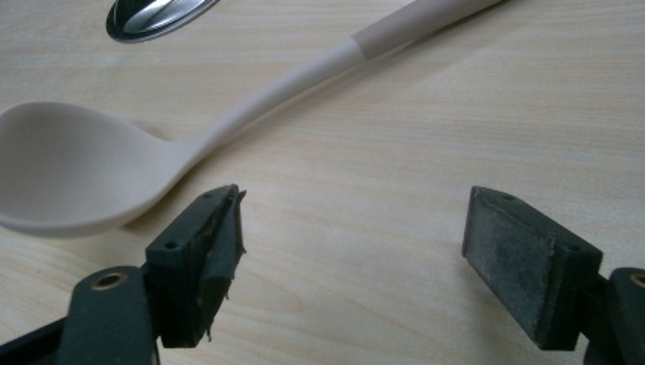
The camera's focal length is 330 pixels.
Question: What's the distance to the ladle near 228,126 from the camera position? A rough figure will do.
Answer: approx. 17 centimetres

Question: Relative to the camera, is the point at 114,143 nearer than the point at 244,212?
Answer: no

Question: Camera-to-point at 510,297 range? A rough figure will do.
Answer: approx. 8 centimetres

